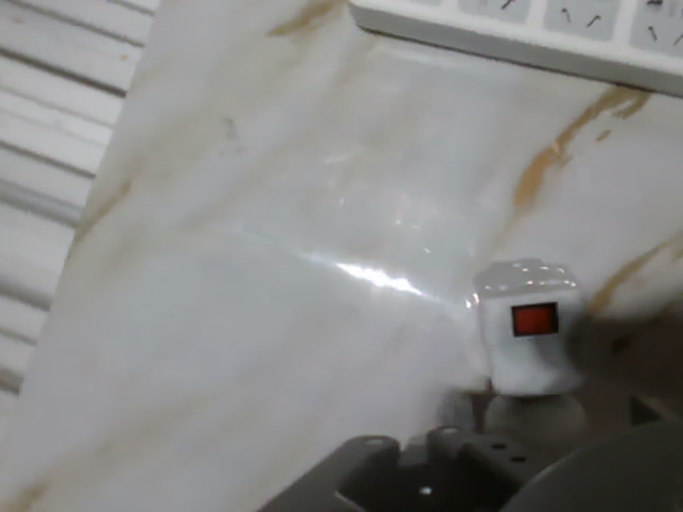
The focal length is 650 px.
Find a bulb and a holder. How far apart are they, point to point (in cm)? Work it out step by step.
Bulb: pixel (537, 418), depth: about 28.5 cm
Holder: pixel (530, 341), depth: about 26.5 cm
Difference in the image plane: about 3.6 cm
Depth difference = 28.5 - 26.5 = 2.0 cm
Total distance = sqrt(difference in the image plane^2 + depth difference^2) = sqrt(3.6^2 + 2.0^2) = 4.1 cm
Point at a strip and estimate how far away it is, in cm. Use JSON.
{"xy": [590, 35], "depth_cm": 31.4}
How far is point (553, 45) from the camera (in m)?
0.315
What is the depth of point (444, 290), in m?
0.337
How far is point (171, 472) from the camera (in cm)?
33.4
